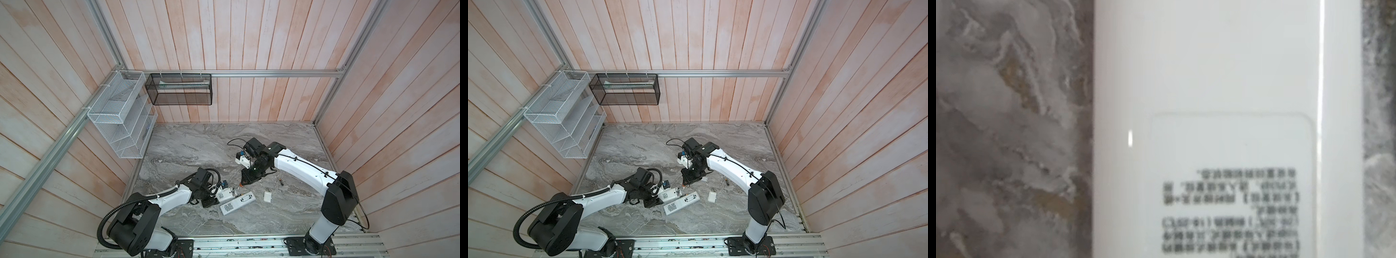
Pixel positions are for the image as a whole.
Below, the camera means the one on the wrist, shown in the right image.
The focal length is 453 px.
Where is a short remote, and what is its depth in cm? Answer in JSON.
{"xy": [1224, 121], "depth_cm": 8.6}
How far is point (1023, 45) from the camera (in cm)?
10.3
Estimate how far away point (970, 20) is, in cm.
10.4
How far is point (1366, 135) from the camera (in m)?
0.102
